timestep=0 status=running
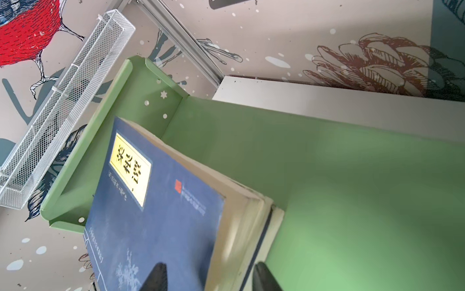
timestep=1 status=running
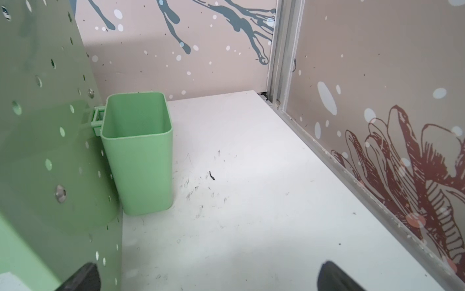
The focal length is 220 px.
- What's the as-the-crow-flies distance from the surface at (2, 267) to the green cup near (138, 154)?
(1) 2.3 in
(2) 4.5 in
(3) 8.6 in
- 2
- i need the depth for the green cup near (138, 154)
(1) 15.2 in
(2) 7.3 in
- 2
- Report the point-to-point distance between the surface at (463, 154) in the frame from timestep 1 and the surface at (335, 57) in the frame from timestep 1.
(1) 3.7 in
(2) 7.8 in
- 2
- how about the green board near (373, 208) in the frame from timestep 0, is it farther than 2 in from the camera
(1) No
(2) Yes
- 2
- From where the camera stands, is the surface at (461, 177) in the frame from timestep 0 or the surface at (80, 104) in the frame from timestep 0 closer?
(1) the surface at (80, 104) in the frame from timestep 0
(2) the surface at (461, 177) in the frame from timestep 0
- 2
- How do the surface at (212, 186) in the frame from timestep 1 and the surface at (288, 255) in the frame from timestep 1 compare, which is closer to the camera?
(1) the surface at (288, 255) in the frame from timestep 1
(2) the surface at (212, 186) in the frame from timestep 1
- 1
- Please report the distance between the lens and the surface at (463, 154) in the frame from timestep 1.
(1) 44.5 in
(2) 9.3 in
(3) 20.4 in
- 2
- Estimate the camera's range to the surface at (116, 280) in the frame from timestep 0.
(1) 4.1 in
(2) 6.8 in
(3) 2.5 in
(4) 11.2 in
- 2
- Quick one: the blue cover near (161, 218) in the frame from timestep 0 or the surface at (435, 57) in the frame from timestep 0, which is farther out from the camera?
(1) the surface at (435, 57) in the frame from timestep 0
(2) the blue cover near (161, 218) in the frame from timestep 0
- 1
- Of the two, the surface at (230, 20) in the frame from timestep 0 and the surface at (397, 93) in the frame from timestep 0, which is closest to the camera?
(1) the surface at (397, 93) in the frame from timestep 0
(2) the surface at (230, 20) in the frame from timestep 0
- 1
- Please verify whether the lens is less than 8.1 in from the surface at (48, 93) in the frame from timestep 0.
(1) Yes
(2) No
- 2
